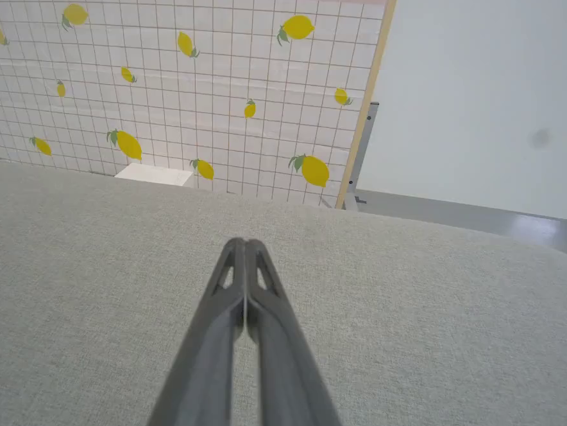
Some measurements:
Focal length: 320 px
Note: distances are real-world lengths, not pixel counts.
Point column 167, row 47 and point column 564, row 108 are 107.0 centimeters apart.
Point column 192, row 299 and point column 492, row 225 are 115.3 centimeters apart.
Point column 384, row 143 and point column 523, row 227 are 54.4 centimeters apart.
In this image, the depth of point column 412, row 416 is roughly 21.3 centimeters.
